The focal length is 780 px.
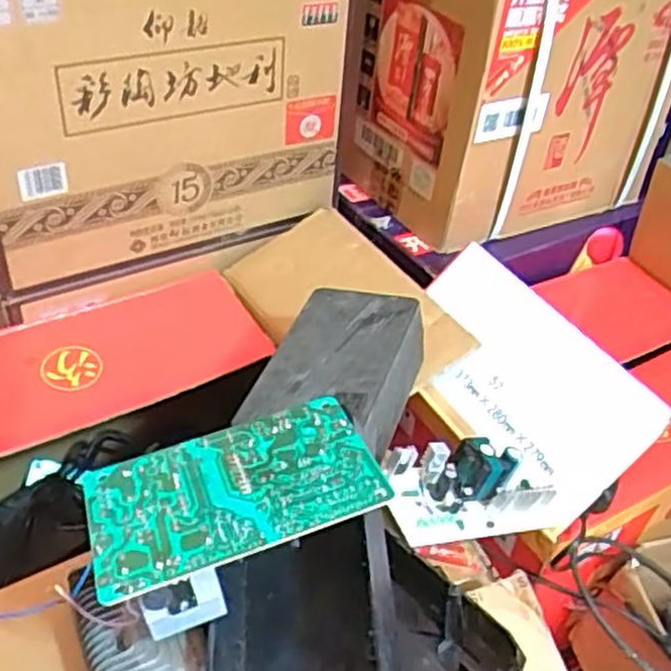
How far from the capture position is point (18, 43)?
62.5cm

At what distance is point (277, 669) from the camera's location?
1.562 feet

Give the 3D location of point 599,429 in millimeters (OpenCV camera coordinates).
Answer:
(220, 78, 640)

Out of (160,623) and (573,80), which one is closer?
(160,623)

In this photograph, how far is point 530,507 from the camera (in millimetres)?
620

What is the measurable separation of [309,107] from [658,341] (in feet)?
1.495

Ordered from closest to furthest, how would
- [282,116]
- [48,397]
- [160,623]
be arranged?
1. [160,623]
2. [48,397]
3. [282,116]

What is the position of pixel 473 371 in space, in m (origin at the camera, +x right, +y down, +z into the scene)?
(0.129, 0.034, 0.724)

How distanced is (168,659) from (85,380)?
0.359m

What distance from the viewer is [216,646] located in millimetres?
448

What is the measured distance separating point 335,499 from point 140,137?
445 mm

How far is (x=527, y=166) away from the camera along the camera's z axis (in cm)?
82.8

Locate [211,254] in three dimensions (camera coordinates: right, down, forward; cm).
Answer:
(-13.5, -8.8, 85.8)

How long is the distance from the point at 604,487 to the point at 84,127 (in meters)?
0.542

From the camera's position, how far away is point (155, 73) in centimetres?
70.3

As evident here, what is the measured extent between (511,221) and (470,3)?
0.257 m

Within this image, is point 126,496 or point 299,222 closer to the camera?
point 126,496

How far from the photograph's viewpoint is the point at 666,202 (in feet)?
2.807

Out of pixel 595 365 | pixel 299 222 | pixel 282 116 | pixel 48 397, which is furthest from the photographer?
pixel 299 222

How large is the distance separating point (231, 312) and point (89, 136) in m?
0.224

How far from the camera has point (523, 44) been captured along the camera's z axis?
0.713 m

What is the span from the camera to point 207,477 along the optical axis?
0.474 metres

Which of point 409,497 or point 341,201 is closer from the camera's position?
point 409,497
